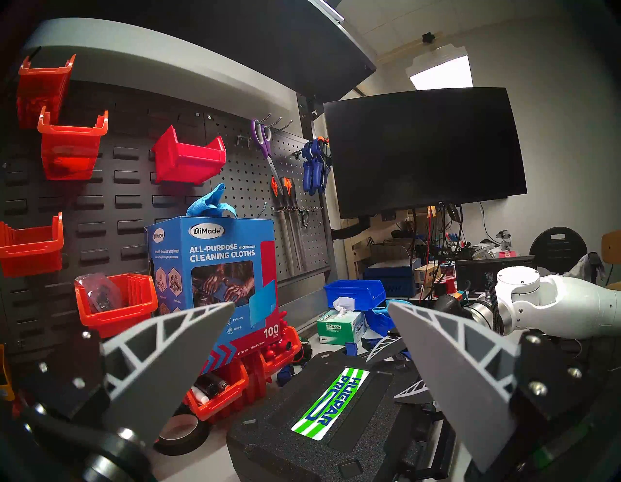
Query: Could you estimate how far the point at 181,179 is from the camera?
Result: About 48.7 cm.
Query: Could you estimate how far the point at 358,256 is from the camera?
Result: About 125.8 cm.
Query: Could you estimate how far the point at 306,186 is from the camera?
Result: About 77.3 cm.
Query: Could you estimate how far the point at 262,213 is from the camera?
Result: About 69.6 cm.
